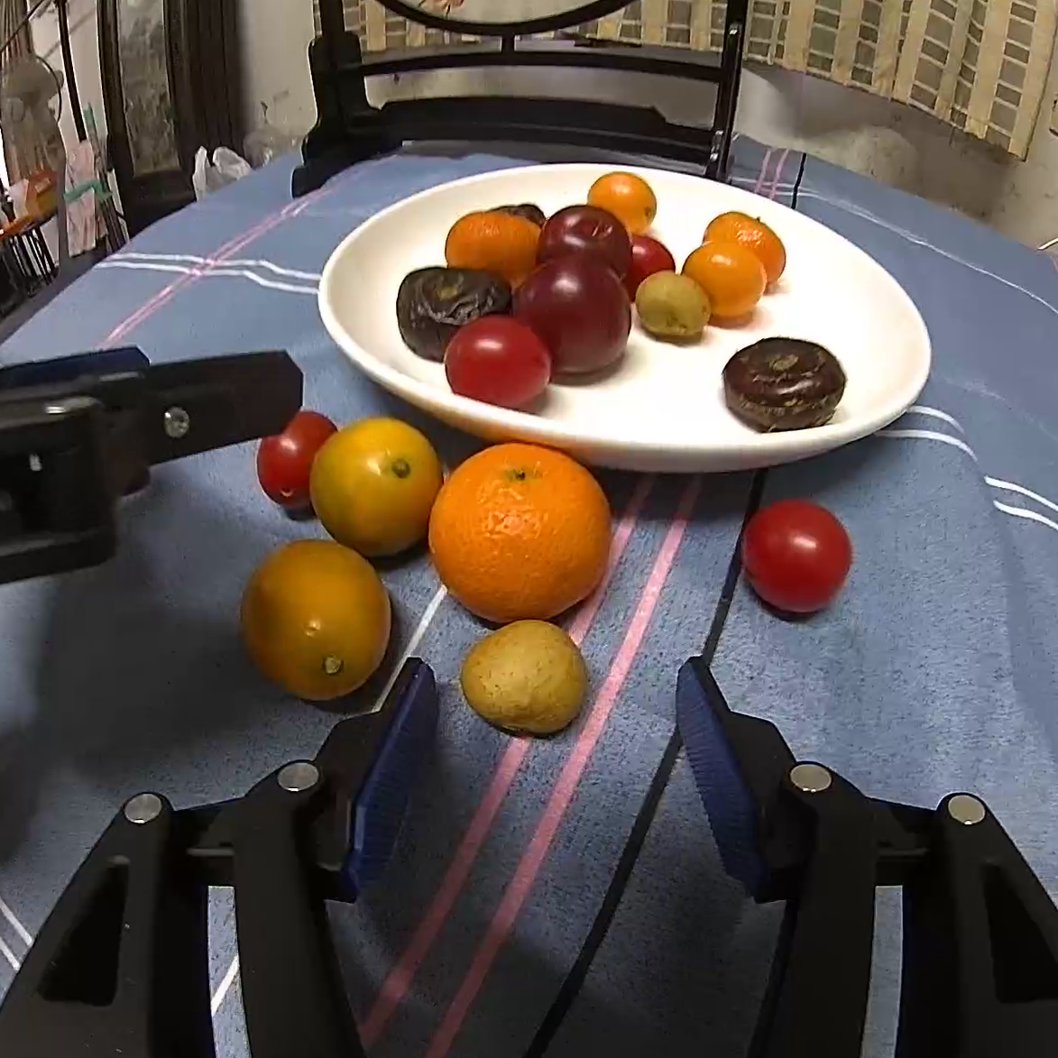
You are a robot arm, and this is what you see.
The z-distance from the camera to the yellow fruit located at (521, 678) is 115 mm.
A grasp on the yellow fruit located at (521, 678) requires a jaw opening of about 28 mm.
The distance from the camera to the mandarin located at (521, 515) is 125 mm.
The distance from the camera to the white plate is 183 mm.
